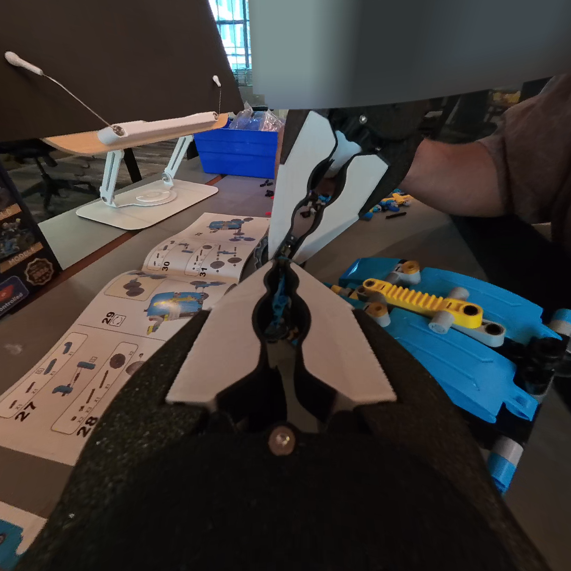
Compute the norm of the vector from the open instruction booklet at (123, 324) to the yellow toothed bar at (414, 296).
23.9 centimetres.
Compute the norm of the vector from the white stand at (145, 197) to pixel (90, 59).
20.1 centimetres.
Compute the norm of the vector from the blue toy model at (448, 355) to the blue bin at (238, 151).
60.6 centimetres.
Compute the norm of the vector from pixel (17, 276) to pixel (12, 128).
14.5 centimetres.
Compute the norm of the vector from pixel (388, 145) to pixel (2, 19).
37.8 centimetres.
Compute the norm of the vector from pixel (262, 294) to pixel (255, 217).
34.3 centimetres.
